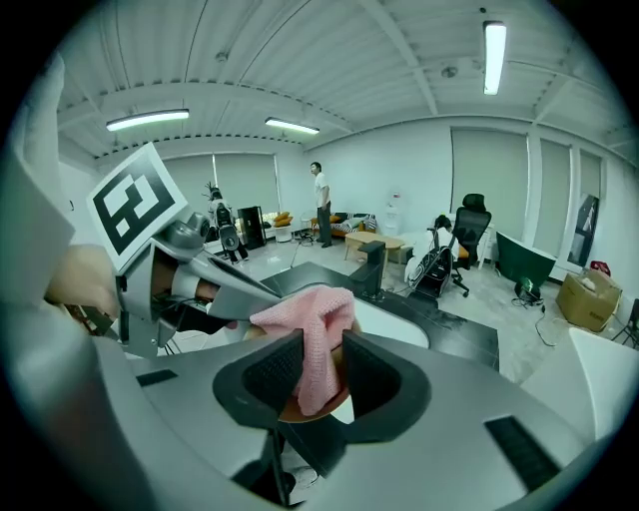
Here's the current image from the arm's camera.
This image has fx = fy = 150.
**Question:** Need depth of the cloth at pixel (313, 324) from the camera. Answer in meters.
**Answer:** 0.1

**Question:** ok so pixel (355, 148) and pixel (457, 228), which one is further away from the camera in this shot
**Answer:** pixel (355, 148)

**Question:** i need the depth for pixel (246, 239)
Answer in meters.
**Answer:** 3.3

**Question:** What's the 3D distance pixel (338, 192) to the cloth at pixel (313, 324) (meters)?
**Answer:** 4.1

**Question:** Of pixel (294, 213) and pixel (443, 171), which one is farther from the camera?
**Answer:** pixel (294, 213)

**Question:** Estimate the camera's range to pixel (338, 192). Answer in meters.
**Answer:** 3.8

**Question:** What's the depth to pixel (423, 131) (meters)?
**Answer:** 2.1

